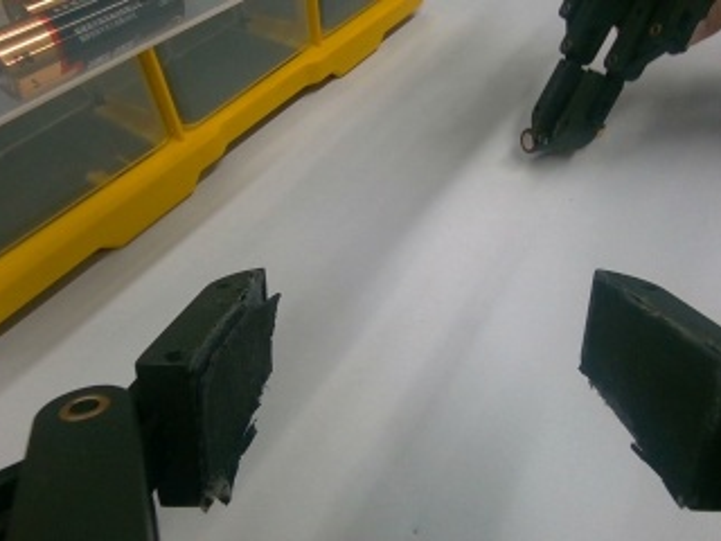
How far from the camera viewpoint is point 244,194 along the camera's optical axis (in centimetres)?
27.3

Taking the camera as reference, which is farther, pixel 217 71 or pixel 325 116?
pixel 325 116

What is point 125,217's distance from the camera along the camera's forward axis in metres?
0.241

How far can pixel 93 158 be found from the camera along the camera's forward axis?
228mm

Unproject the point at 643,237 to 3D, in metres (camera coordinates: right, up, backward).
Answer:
(0.146, 0.017, -0.243)

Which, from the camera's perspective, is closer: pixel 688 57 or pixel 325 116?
pixel 325 116

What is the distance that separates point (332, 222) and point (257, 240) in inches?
1.54

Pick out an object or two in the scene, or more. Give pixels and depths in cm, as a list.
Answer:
- battery [530,140]: 27.5 cm

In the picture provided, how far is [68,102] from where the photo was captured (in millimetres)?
207

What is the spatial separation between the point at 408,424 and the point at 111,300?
0.483 feet

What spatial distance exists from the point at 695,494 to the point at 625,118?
298 millimetres

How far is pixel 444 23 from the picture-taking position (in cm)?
39.9

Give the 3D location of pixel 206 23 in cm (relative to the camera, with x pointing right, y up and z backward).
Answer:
(-7.7, 12.3, -24.6)

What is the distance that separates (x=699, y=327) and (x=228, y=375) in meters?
0.075

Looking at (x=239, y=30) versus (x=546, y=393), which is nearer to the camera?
(x=546, y=393)

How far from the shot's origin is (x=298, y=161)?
29.0 centimetres

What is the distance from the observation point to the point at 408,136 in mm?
303

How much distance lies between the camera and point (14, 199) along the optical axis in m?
0.206
